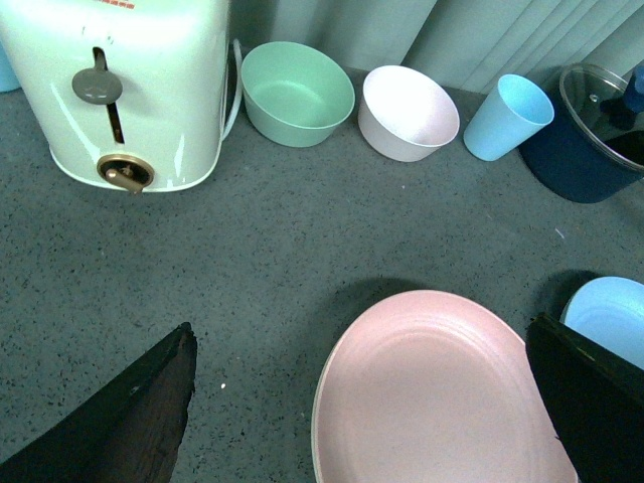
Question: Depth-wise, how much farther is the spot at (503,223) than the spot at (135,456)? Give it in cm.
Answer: 39.3cm

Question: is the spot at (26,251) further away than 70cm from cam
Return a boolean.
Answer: false

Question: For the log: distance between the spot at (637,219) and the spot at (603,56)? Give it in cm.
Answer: 23.0cm

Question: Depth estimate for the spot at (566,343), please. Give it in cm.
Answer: 8.4cm

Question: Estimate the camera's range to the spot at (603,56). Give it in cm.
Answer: 55.0cm

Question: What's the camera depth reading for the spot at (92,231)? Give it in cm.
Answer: 30.9cm

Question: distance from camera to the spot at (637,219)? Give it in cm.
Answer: 54.8cm

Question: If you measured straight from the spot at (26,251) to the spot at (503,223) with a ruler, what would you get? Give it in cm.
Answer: 45.9cm

